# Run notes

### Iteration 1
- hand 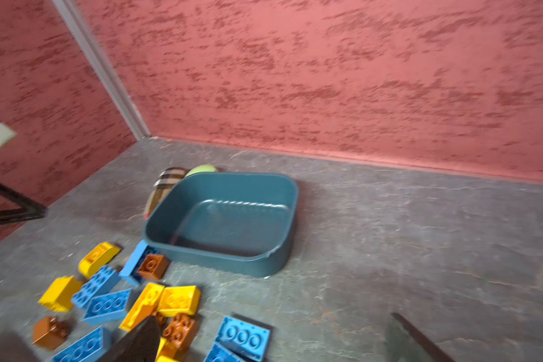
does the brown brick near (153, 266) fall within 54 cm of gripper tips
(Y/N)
Y

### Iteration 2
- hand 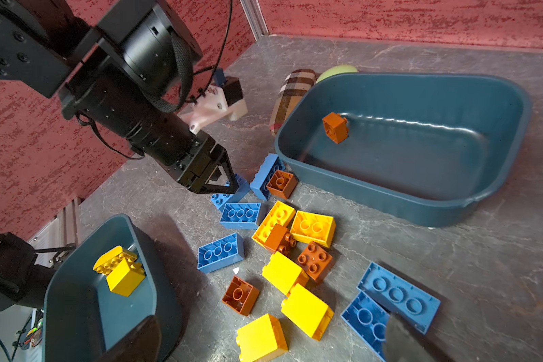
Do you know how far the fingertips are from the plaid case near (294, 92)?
40.2 cm
